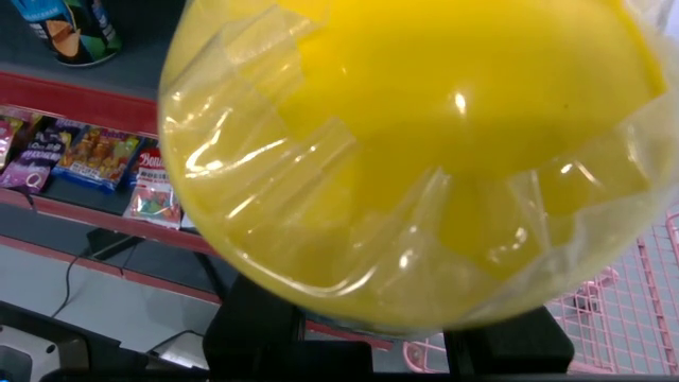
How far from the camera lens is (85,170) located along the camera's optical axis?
0.766m

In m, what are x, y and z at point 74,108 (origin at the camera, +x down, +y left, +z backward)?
(-0.086, 0.272, -0.362)

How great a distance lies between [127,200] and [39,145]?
28.2cm

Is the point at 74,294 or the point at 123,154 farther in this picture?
the point at 74,294

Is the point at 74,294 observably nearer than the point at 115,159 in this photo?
No

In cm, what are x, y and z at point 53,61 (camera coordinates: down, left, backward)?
(-13.7, 29.8, -36.6)

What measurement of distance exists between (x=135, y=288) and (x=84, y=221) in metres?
0.447

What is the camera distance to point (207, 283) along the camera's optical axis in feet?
3.528

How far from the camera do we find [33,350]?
1.106ft

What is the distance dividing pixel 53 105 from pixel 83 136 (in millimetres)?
523

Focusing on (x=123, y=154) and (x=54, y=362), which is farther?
(x=123, y=154)

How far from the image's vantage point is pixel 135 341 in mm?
1088

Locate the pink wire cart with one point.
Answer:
[637,319]

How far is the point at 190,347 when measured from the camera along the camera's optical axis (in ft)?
3.478

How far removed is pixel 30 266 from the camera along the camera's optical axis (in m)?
1.179

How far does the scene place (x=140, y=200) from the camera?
29.19 inches

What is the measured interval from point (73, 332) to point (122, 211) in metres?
0.439

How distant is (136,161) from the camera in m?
0.785
